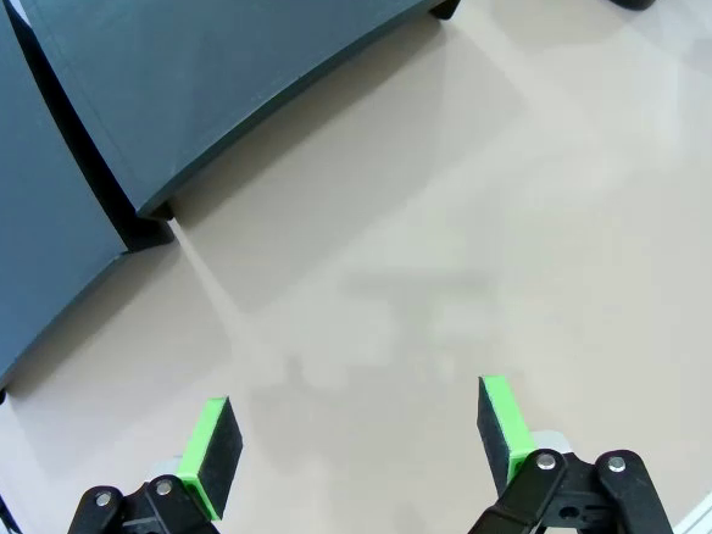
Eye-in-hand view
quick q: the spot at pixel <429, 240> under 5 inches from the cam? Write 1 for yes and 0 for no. 0
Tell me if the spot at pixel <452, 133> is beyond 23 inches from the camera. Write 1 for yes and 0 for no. 0
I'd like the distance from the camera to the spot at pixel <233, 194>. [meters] 0.27 meters
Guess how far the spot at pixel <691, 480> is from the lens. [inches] 8 inches
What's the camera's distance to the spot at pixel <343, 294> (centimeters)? 25 centimeters
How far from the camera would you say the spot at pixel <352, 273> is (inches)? 10 inches
